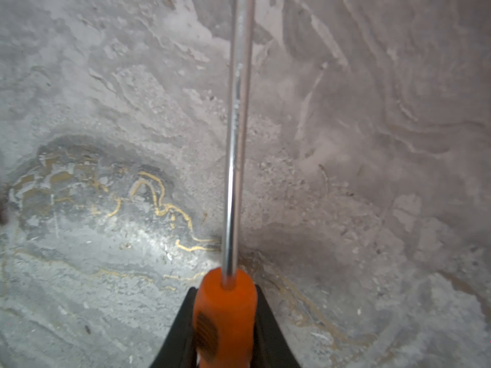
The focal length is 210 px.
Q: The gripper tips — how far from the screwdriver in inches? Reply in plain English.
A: It measures 1.1 inches.
